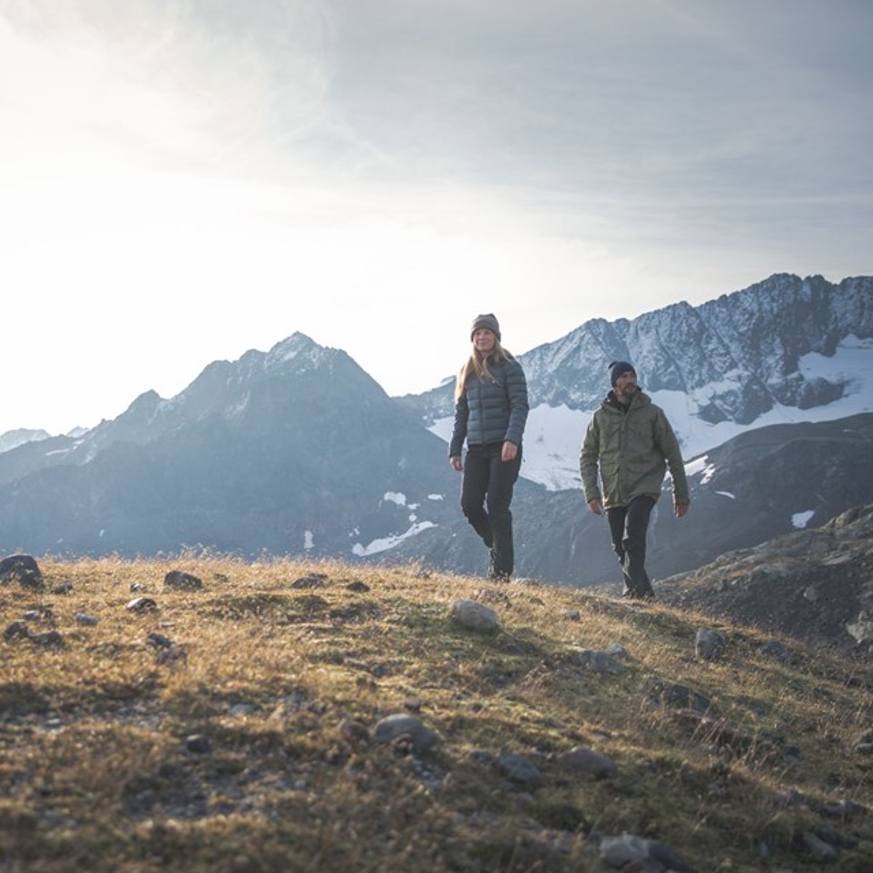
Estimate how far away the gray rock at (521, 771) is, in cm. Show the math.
Opposite edges: (495, 757), (541, 781)
True span ~ 34.0 cm
Apparent span = sqrt((541 - 495)**2 + (781 - 757)**2) = 52 px
Focal length ~ 730 px
Depth = focal length * true span / apparent span = 730 * 34.0 / 52 = 477.3 cm
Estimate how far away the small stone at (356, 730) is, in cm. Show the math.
Opposite edges: (339, 730), (368, 730)
True span ~ 19.7 cm
Apparent span = 368 - 339 = 29 px
Depth = focal length * true span / apparent span = 730 * 19.7 / 29 = 495.9 cm
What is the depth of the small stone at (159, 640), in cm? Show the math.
Opposite edges: (146, 637), (172, 644)
True span ~ 24.0 cm
Apparent span = sqrt((172 - 146)**2 + (644 - 637)**2) = 27 px
Depth = focal length * true span / apparent span = 730 * 24.0 / 27 = 648.9 cm
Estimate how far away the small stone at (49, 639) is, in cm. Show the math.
Opposite edges: (30, 639), (64, 639)
True span ~ 29.5 cm
Apparent span = 64 - 30 = 34 px
Depth = focal length * true span / apparent span = 730 * 29.5 / 34 = 633.4 cm
